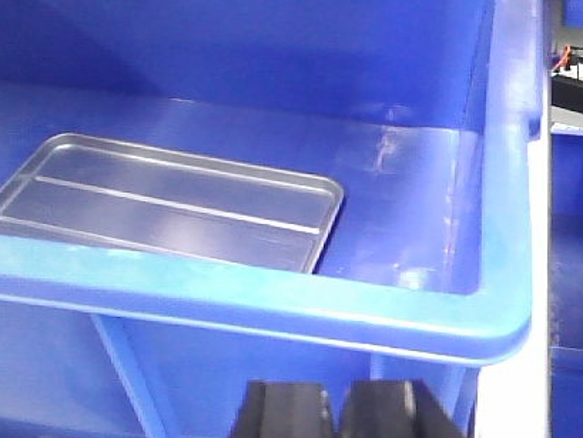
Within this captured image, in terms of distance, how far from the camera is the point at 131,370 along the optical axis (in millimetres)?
281

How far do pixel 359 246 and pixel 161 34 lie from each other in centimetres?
23.3

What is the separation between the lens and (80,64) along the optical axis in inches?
23.60

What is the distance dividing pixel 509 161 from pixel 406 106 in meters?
0.293

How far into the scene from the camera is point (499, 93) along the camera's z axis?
0.297 metres

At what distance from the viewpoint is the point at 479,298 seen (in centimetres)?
22.1

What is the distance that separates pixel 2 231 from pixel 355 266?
25.0cm

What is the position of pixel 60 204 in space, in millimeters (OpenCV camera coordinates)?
(-167, -10, 524)

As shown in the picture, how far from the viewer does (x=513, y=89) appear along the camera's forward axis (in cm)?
29.8

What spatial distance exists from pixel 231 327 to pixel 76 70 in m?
0.433

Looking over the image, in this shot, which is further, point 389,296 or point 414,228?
point 414,228

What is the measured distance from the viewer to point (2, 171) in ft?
1.812

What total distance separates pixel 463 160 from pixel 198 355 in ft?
0.966

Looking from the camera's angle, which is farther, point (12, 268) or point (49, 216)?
point (49, 216)

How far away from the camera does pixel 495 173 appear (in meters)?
0.259

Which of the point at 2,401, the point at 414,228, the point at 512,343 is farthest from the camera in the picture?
the point at 414,228

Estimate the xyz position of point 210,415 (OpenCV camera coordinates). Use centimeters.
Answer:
(-3.4, 8.4, 30.1)

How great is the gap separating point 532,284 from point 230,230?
300mm

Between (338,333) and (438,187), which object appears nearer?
(338,333)

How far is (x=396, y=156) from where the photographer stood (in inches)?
21.20

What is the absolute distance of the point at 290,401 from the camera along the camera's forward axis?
0.105 m

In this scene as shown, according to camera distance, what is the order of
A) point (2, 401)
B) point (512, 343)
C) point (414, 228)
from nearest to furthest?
point (512, 343) → point (2, 401) → point (414, 228)

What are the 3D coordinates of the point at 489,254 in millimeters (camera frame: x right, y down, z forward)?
(67, 12, 233)
